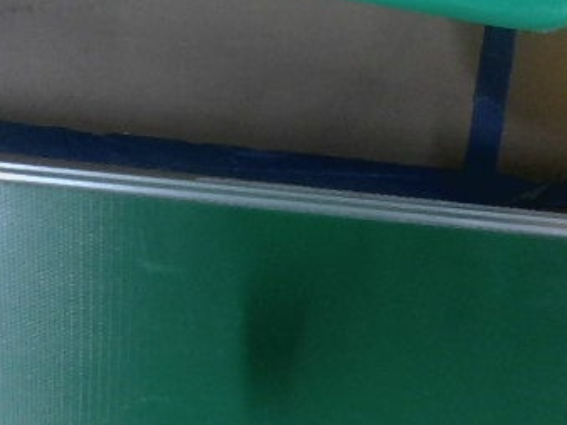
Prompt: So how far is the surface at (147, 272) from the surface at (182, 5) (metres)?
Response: 0.091 m.

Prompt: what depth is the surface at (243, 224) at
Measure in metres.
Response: 0.176 m.

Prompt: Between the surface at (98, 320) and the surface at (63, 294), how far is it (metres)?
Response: 0.010 m.

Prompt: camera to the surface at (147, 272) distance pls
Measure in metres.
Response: 0.178 m.

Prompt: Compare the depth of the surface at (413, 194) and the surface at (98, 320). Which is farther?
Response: The surface at (413, 194).

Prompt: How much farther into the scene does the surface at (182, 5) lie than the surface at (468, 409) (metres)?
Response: 0.046 m.

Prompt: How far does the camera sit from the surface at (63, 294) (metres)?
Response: 0.179 m.

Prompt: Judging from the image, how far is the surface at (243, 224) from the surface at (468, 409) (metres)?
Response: 0.071 m.

